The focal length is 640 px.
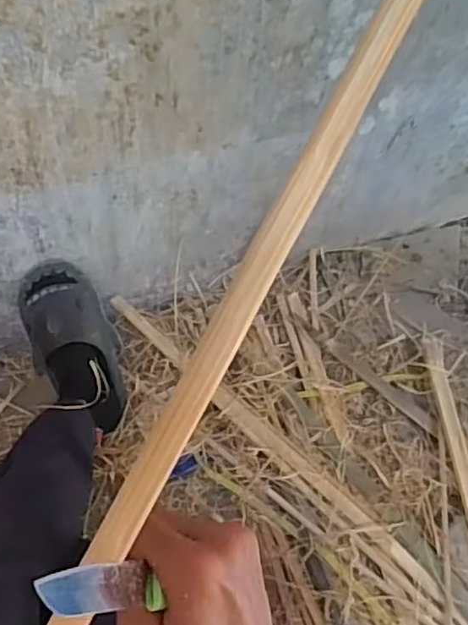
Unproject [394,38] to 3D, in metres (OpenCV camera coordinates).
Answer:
(0.070, -0.119, 0.301)

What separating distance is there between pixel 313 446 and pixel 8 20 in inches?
28.61

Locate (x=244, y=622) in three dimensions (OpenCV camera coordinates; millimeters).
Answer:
(5, 151, 297)

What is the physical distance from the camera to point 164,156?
37.75 inches

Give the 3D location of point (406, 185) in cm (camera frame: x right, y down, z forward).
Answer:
(33.5, -24.2, 130.1)

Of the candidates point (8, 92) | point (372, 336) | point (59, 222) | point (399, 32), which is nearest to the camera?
point (399, 32)

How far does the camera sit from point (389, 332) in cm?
123.5

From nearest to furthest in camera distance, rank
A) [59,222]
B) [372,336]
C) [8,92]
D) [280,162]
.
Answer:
1. [8,92]
2. [59,222]
3. [280,162]
4. [372,336]

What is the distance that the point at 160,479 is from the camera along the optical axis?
10.60 inches

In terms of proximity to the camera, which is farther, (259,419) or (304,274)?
(304,274)

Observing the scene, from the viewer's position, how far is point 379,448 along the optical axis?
107.9 cm

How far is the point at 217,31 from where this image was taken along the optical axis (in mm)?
847

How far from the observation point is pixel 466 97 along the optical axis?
3.824 feet

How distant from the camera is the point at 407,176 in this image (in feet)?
4.19

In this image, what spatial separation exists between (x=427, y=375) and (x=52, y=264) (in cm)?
68.2

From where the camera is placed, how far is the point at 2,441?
1013 mm

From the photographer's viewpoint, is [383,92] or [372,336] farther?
[372,336]

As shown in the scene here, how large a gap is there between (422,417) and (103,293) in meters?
0.60

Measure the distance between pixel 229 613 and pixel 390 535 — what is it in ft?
2.45

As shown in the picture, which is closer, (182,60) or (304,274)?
(182,60)

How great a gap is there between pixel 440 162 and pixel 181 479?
78.1cm

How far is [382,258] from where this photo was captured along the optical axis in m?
1.32

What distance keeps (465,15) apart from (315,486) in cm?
74.1
